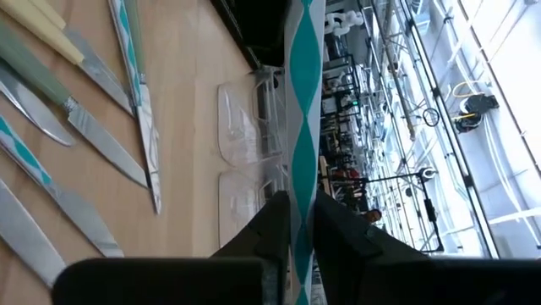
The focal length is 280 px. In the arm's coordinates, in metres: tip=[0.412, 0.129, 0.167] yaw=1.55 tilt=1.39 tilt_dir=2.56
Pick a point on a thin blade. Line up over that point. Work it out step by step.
Thin blade: at (21, 233)
Where the gripper would land: (10, 242)
Error right in the image ≈ 0.003 m
Error up in the image ≈ 0.006 m
Image right, in the arm's axes = (cos(yaw), sin(yaw)) = (cos(1.55), sin(1.55)) = (0.021, 1.000)
Image up, in the arm's axes = (-sin(yaw), cos(yaw)) = (-1.000, 0.021)
Move = error right · image right + error up · image up = 0.003 · (0.021, 1.000) + 0.006 · (-1.000, 0.021) = (-0.006, 0.003) m
Target = tip + move = (0.412, 0.129) + (-0.006, 0.003) = (0.406, 0.132) m
Length of the move = √((-0.006)² + 0.003²) = 0.007 m
Lined up to begin with (within 0.02 m)? 0.007 < 0.02, so yes
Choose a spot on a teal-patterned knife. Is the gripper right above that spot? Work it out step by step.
Teal-patterned knife: at (81, 212)
Where the gripper would land: (10, 242)
Error right in the image ≈ 0.033 m
Error up in the image ≈ 0.033 m
Image right, in the arm's axes = (cos(yaw), sin(yaw)) = (cos(1.55), sin(1.55)) = (0.021, 1.000)
Image up, in the arm's axes = (-sin(yaw), cos(yaw)) = (-1.000, 0.021)
Move = error right · image right + error up · image up = 0.033 · (0.021, 1.000) + 0.033 · (-1.000, 0.021) = (-0.032, 0.034) m
Target = tip + move = (0.412, 0.129) + (-0.032, 0.034) = (0.380, 0.163) m
Length of the move = √((-0.032)² + 0.034²) = 0.047 m
Lined up (within 0.02 m)? 0.047 ≥ 0.02, so no
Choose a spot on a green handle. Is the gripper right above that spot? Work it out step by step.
Green handle: at (15, 53)
Where the gripper would land: (10, 242)
Error right in the image ≈ -0.055 m
Error up in the image ≈ 0.097 m
Image right, in the arm's axes = (cos(yaw), sin(yaw)) = (cos(1.55), sin(1.55)) = (0.021, 1.000)
Image up, in the arm's axes = (-sin(yaw), cos(yaw)) = (-1.000, 0.021)
Move = error right · image right + error up · image up = -0.055 · (0.021, 1.000) + 0.097 · (-1.000, 0.021) = (-0.098, -0.053) m
Target = tip + move = (0.412, 0.129) + (-0.098, -0.053) = (0.314, 0.076) m
Length of the move = √((-0.098)² + (-0.053)²) = 0.111 m
Lined up (within 0.02 m)? 0.111 ≥ 0.02, so no
